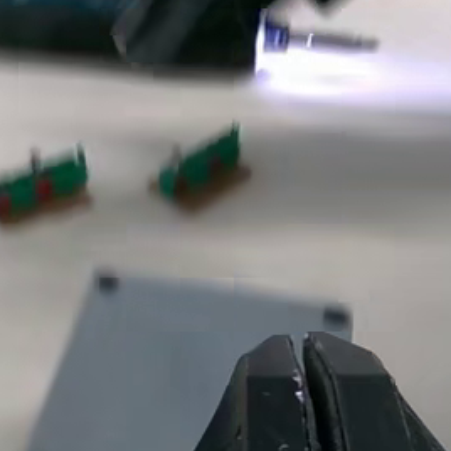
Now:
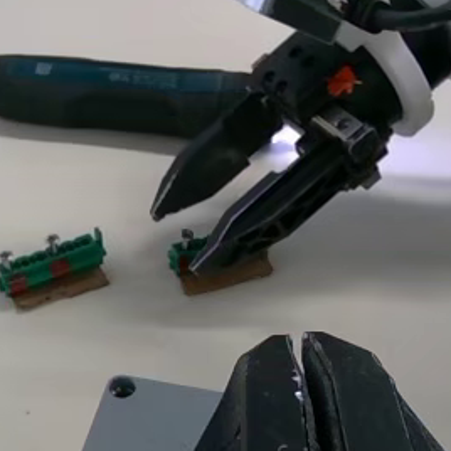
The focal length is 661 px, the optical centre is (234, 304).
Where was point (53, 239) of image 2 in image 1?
[35, 152]
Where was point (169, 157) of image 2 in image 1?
[149, 77]
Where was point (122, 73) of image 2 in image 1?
out of view
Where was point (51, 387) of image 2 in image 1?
[36, 300]
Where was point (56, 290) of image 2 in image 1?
[39, 207]
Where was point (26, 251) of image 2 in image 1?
[8, 171]
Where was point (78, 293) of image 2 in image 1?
[61, 210]
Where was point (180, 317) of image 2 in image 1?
[165, 232]
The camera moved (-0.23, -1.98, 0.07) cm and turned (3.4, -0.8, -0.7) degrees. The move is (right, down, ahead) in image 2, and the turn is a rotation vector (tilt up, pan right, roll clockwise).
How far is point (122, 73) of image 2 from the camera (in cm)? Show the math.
Same point in image 1: out of view, so can't triangulate
Depth ~ 36.9 cm
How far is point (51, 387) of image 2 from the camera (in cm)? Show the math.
Same point in image 1: (36, 300)
Lens distortion: small
Without the rotation = (36, 300) rotated by (-3.4, 0.8, 0.7) degrees = (46, 337)
Shift in y = 337 - 387 = -50 px
Pixels from centre = 337 - 304 = 33 px
Depth = (focal length * move down - pixels from centre * move ahead) / shift = (661 * (-1.98) - 33 * 0.07) / (-50) = (-1308.78 - 2.31) / (-50) = -1311.09 / (-50) = 26.2 cm
